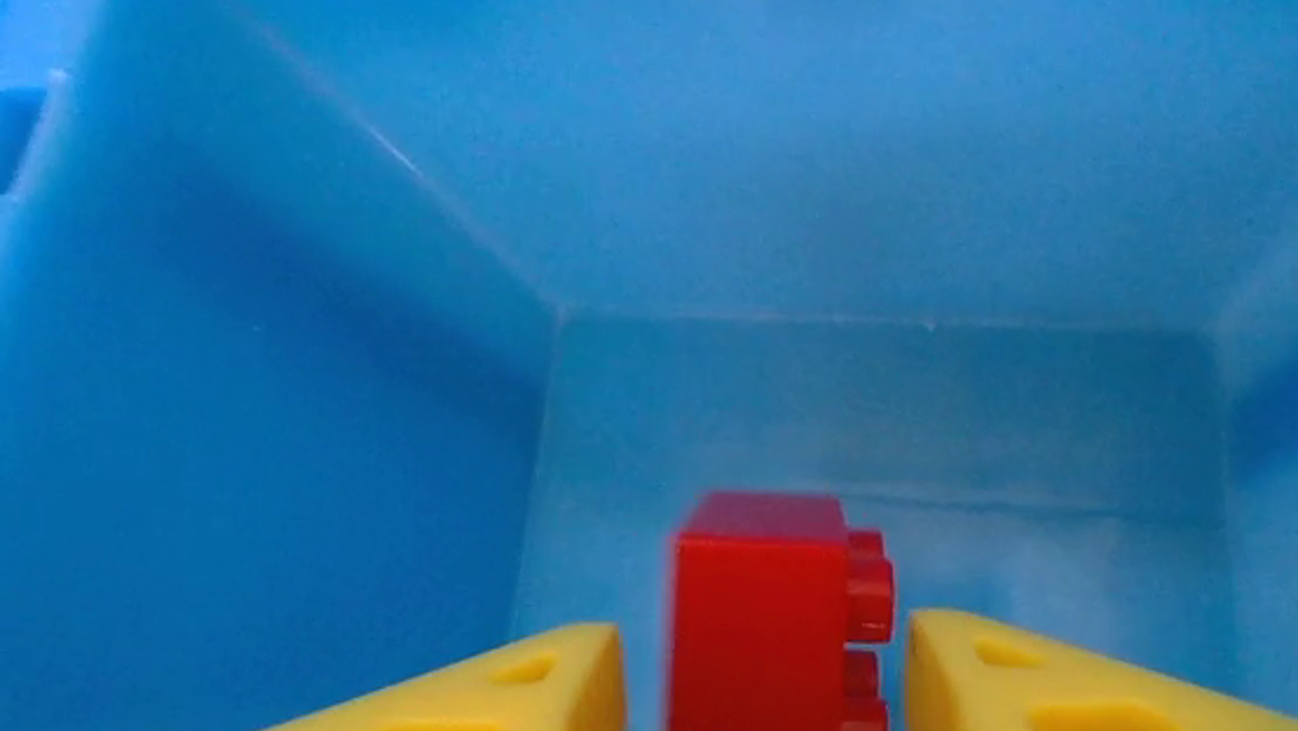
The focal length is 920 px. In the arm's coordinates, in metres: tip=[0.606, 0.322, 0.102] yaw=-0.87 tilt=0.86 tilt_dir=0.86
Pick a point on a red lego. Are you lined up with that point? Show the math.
Red lego: at (779, 722)
Spot straight below the gripper: (763, 658)
Gap right in the picture ≈ 0.002 m
Gap up in the picture ≈ -0.006 m
Picture right, in the arm's axes = (cos(yaw), sin(yaw)) = (cos(-0.87), sin(-0.87)) = (0.645, -0.764)
Picture up, in the arm's axes = (-sin(yaw), cos(yaw)) = (0.764, 0.645)
Move = gap right × picture right + gap up × picture up = 0.002 × (0.645, -0.764) + (-0.006) × (0.764, 0.645) = (-0.003, -0.005) m
Target = tip + move = (0.606, 0.322) + (-0.003, -0.005) = (0.603, 0.317) m
Distance to move = √((-0.003)² + (-0.005)²) = 0.006 m
Lined up (within 0.02 m)? 0.006 < 0.02, so yes
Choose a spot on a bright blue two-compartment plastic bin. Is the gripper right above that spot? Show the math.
Bright blue two-compartment plastic bin: at (980, 148)
Spot straight below the gripper: (763, 658)
Gap right in the picture ≈ 0.028 m
Gap up in the picture ≈ 0.060 m
Picture right, in the arm's axes = (cos(yaw), sin(yaw)) = (cos(-0.87), sin(-0.87)) = (0.645, -0.764)
Picture up, in the arm's axes = (-sin(yaw), cos(yaw)) = (0.764, 0.645)
Move = gap right × picture right + gap up × picture up = 0.028 × (0.645, -0.764) + 0.060 × (0.764, 0.645) = (0.064, 0.017) m
Target = tip + move = (0.606, 0.322) + (0.064, 0.017) = (0.670, 0.339) m
Distance to move = √(0.064² + 0.017²) = 0.066 m
Lined up (within 0.02 m)? 0.066 ≥ 0.02, so no
